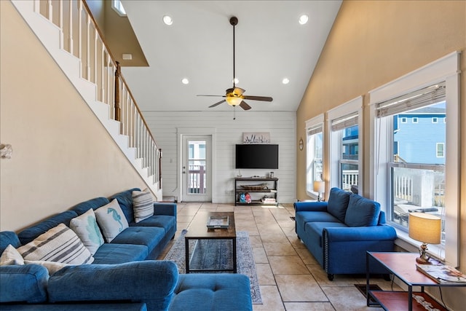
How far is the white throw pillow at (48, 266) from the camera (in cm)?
133.4
